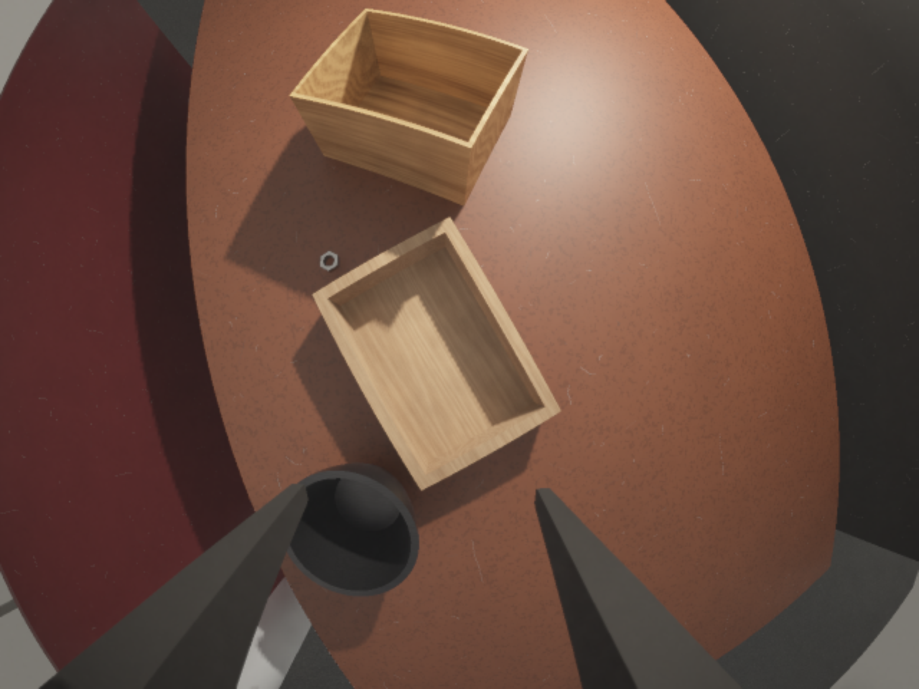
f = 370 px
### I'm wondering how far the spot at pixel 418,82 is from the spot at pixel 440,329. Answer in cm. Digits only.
21.3

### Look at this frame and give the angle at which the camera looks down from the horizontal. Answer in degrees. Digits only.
87

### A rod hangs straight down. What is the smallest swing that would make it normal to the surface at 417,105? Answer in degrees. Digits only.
0

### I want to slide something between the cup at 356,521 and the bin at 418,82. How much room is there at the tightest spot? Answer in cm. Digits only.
18.6

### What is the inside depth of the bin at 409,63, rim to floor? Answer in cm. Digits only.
7.8

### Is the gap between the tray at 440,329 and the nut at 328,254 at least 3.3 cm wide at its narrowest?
No.

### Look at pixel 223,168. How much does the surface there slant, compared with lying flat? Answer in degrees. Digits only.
0

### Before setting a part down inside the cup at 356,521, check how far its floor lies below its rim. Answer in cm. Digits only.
6.2

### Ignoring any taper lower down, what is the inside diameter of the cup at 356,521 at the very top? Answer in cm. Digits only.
7.6

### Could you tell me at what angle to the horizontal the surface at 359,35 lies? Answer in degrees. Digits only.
90

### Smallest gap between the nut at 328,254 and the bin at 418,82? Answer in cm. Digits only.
7.2

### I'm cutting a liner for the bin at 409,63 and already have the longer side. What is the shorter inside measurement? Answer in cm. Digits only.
9.1

